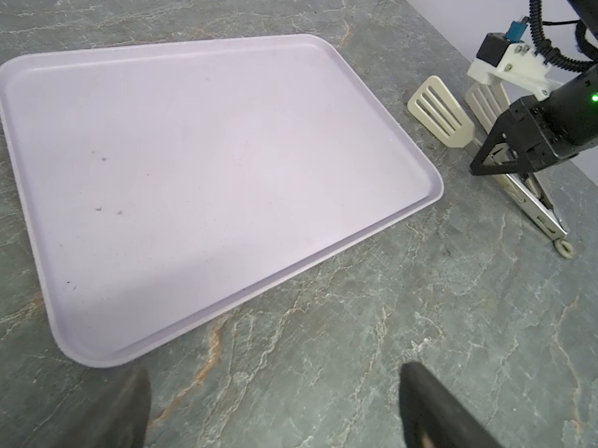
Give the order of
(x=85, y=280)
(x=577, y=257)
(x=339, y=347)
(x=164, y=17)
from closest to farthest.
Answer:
(x=85, y=280)
(x=339, y=347)
(x=164, y=17)
(x=577, y=257)

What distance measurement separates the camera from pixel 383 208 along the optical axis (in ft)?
1.125

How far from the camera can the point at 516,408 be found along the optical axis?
0.962ft

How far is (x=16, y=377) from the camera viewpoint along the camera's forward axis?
0.180 m

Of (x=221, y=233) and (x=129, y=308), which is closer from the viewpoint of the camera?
(x=129, y=308)

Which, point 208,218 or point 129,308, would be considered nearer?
point 129,308

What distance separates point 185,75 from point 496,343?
0.383 meters

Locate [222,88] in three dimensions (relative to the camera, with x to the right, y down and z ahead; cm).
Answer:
(-8.4, -13.9, 34.3)

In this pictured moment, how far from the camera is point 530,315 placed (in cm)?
35.0

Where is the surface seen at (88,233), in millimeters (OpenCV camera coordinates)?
(-153, 6, 225)

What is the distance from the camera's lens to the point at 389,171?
1.225 ft

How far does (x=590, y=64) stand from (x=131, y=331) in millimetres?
437

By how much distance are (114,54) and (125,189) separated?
15.2 cm

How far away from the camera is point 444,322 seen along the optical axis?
0.308m

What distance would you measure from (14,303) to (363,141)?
34.2cm

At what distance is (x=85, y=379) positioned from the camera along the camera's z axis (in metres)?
0.191

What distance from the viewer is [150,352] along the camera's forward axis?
211 mm

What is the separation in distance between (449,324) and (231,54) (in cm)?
35.0

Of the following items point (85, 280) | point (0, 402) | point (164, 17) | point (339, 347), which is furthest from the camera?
point (164, 17)

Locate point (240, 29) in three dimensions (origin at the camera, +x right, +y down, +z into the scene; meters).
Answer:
(-0.079, -0.242, 0.415)

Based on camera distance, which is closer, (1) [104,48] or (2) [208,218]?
(2) [208,218]

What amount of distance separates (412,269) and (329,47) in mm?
298

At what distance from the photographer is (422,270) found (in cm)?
32.7
